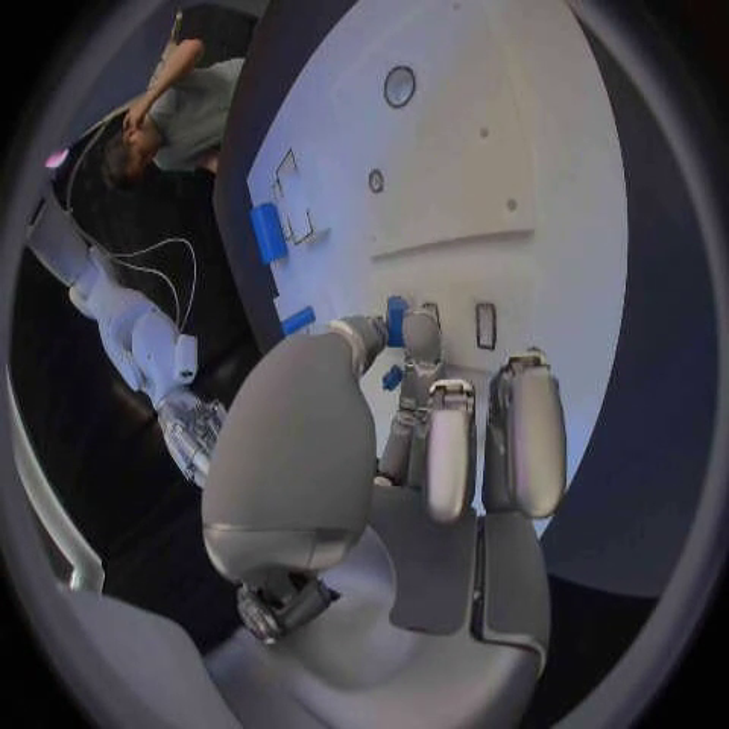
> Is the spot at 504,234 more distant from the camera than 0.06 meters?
Yes.
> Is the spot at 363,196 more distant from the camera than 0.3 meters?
No.
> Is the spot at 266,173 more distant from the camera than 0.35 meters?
No.
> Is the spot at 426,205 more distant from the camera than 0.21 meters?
No.
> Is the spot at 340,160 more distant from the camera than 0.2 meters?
No.
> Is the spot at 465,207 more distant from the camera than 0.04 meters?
Yes.
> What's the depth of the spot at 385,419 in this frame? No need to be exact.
Roughly 0.25 meters.
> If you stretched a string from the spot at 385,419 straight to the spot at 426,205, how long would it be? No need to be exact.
Roughly 0.20 meters.
